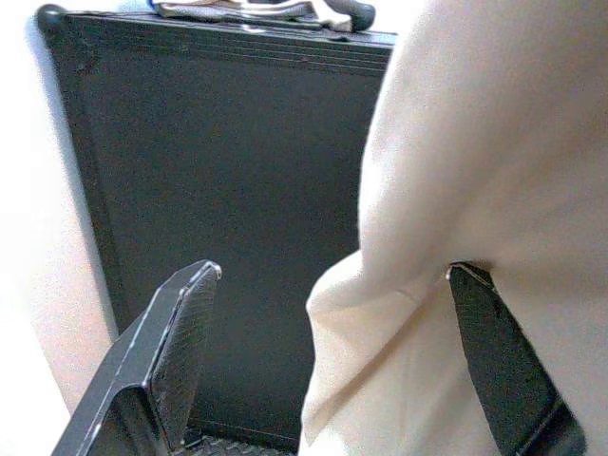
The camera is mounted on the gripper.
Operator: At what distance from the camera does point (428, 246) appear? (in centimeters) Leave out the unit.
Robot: 8.8
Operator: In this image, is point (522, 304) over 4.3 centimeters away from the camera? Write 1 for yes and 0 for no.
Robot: 1
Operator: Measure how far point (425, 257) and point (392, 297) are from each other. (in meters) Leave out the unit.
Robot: 0.017
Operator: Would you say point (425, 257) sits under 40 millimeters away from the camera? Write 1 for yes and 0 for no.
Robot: 0
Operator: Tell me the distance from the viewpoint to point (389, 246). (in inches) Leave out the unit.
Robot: 3.5
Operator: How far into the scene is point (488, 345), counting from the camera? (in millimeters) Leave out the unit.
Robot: 82
